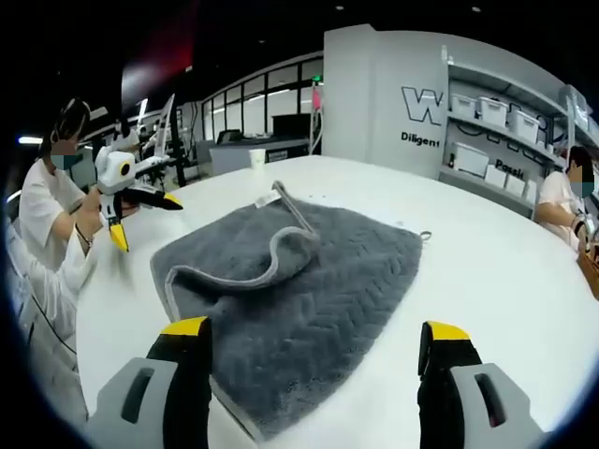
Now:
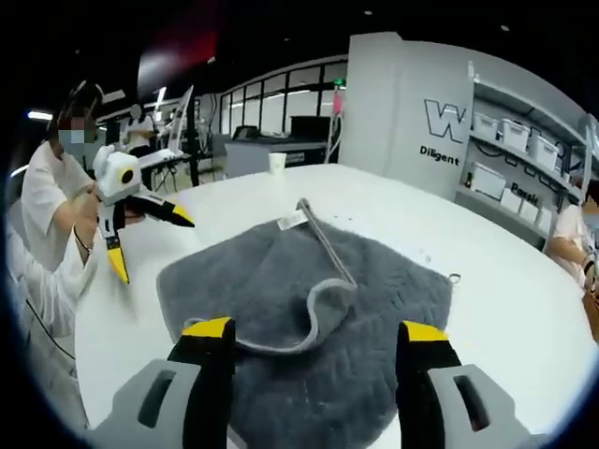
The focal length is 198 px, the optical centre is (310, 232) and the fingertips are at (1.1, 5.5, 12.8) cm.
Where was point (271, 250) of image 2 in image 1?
[248, 222]
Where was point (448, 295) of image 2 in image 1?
[417, 248]
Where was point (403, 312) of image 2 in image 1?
[369, 262]
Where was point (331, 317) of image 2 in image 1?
[293, 260]
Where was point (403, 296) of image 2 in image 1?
[369, 249]
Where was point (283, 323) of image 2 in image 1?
[252, 271]
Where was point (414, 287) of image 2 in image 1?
[380, 241]
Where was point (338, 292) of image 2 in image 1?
[298, 238]
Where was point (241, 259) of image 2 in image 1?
[222, 234]
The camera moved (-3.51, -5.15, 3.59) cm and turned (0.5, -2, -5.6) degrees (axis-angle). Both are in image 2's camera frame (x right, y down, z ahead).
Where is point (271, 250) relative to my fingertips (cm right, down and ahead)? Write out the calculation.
In image 1: (248, 222)
Lens distortion: small
Corrected for the turn = (248, 222) rotated by (-0.5, 2, 5.6) degrees = (257, 218)
Parallax in y = 218 - 250 = -32 px
Pixels from centre = 218 - 232 = -14 px
Depth = (focal length · move down - pixels from centre · move ahead) / parallax = (198 · (-5.15) - (-14) · 3.59) / (-32) = (-1019.7 - (-50.26)) / (-32) = -969.44 / (-32) = 30.3 cm
Right of the camera = (x - centre x) · depth / focal length = (271 - 310) · 30.3 / 198 = -6.0 cm
Down from the camera = (y - centre y) · depth / focal length = (250 - 232) · 30.3 / 198 = 2.8 cm
From the fingertips = (right, down, depth) - fingertips = (-6.0, 2.8, 30.3) - (1.1, 5.5, 12.8) = (-7.1, -2.7, 17.5) cm
Between the fingers? no
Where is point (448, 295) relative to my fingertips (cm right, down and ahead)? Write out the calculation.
In image 1: (417, 248)
Lens distortion: too large to triangulate
Depth ≈ 23.1 cm
Right of the camera ≈ 20.5 cm
Down from the camera ≈ 9.3 cm
From the fingertips = (right, down, depth) - fingertips = (20.5, 9.3, 23.1) - (1.1, 5.5, 12.8) = (19.4, 3.8, 10.3) cm
Between the fingers? no
